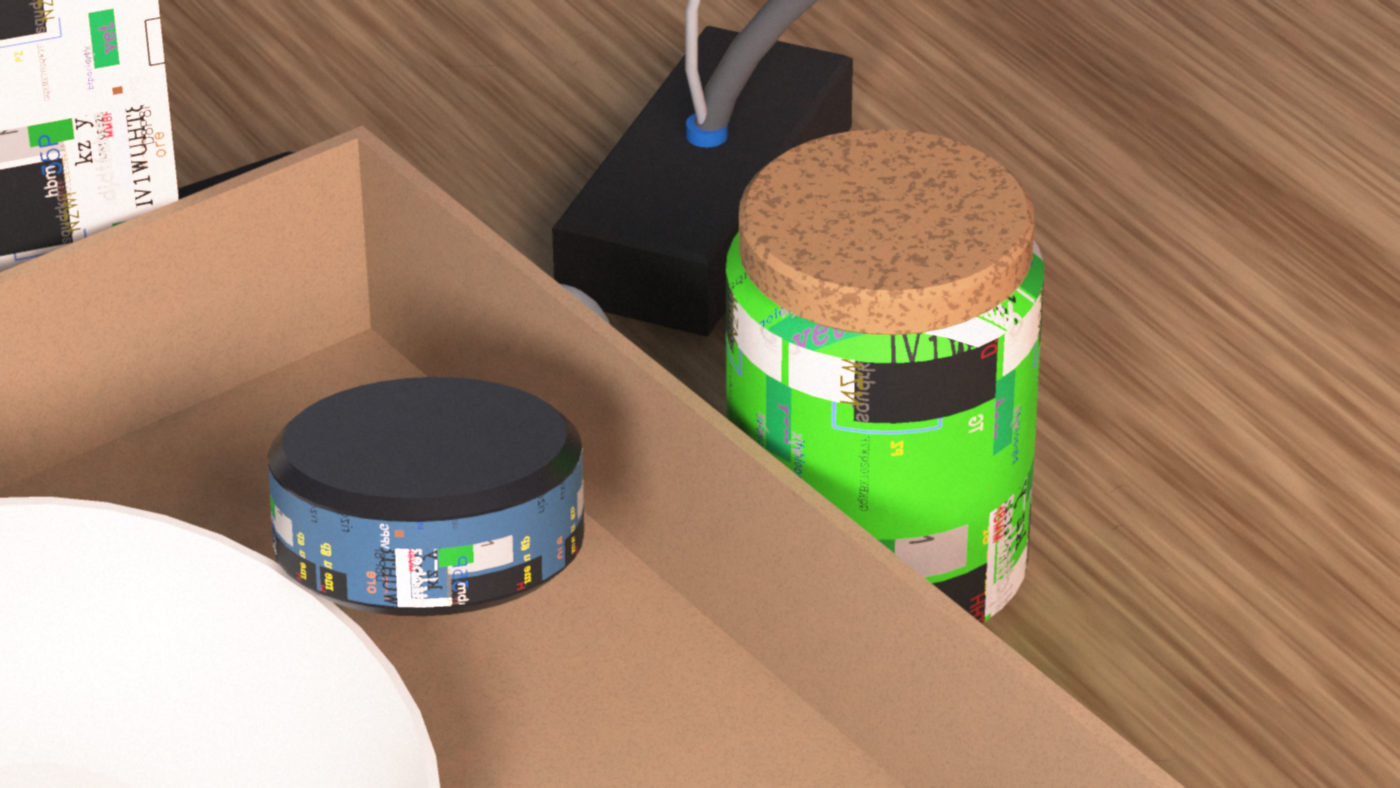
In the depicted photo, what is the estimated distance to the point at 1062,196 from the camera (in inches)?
52.70

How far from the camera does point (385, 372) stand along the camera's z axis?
1.260 metres

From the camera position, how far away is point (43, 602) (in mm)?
1100

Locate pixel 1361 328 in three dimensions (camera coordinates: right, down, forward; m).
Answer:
(0.209, -0.021, 1.280)

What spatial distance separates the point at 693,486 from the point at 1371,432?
0.228m

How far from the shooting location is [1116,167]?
1.352m

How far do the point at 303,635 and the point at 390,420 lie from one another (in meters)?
0.063

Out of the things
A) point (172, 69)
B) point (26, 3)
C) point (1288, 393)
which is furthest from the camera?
point (172, 69)

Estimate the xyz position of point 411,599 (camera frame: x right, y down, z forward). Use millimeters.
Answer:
(-76, 54, 1071)

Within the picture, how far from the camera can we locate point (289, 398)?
1.250m

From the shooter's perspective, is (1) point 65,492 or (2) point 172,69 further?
(2) point 172,69

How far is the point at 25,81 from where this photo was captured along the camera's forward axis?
117.1 centimetres

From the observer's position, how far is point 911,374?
1092mm

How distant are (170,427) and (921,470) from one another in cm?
25.6

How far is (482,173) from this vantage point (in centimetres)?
135.1

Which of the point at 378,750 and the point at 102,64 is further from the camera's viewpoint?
the point at 102,64

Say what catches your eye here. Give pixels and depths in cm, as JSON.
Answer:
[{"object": "jar", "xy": [896, 346], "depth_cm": 109.0}]

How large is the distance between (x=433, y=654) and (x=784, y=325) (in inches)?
5.77
